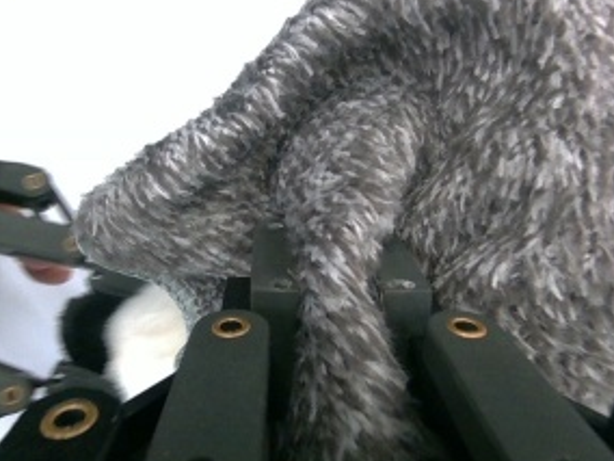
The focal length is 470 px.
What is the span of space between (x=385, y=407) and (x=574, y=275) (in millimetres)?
42

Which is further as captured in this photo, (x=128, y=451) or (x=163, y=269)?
(x=163, y=269)

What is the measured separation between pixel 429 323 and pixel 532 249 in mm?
27

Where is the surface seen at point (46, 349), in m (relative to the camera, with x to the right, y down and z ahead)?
(-0.133, 0.061, 0.233)

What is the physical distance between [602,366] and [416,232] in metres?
0.039

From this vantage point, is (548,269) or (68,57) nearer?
(548,269)

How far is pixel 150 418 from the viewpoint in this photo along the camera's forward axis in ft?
0.213

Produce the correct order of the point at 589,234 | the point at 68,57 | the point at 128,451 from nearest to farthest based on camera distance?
the point at 128,451
the point at 589,234
the point at 68,57

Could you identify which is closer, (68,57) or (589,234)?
(589,234)

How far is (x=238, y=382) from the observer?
6.0 centimetres

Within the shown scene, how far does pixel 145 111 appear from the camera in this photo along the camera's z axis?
0.887 feet

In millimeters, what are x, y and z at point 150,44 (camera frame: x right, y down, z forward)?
(-98, -116, 285)

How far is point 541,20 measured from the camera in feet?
0.282

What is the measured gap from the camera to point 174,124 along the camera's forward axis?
0.873 ft

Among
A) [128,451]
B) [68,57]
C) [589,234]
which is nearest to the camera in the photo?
[128,451]

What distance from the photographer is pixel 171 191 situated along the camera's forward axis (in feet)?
0.313

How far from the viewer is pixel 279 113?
92 mm

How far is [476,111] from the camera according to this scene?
9.4 cm

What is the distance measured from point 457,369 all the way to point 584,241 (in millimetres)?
38

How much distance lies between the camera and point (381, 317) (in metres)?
0.079

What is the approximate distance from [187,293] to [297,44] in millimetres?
57

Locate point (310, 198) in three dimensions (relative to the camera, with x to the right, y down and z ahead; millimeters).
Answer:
(0, -6, 89)

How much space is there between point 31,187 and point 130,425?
4.32 inches
